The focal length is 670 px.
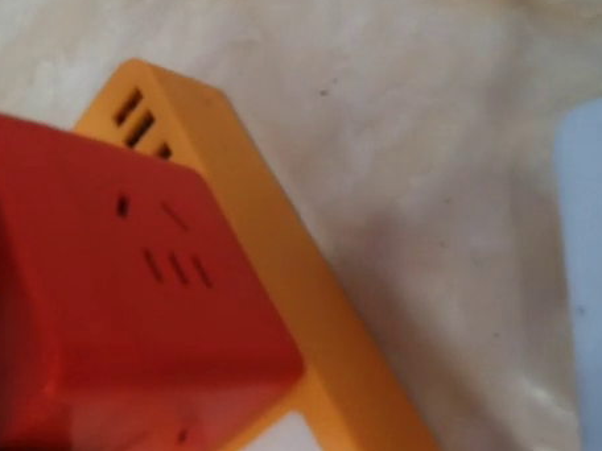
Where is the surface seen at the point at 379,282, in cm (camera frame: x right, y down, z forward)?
(1.9, 1.4, 16.4)

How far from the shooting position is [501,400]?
0.463 ft

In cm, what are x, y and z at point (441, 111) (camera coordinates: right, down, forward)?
(3.4, -2.8, 16.2)

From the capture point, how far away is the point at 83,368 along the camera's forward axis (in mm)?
90

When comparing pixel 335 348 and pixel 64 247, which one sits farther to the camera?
pixel 335 348

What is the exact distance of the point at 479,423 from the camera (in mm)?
143

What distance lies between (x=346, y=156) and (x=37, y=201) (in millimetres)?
89

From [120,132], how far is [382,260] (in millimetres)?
79

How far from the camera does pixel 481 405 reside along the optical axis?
14.4 centimetres

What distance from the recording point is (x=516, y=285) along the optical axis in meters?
0.144

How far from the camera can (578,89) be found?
0.467 ft

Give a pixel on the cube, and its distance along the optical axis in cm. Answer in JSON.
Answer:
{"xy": [75, 301], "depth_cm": 9.7}

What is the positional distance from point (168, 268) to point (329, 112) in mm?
78

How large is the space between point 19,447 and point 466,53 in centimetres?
13.0

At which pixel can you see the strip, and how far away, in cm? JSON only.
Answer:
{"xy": [334, 369], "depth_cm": 13.8}

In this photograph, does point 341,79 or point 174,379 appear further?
point 341,79

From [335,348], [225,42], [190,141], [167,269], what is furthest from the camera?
[225,42]

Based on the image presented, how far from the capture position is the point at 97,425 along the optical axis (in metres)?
0.098

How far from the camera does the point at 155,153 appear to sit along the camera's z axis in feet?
0.565
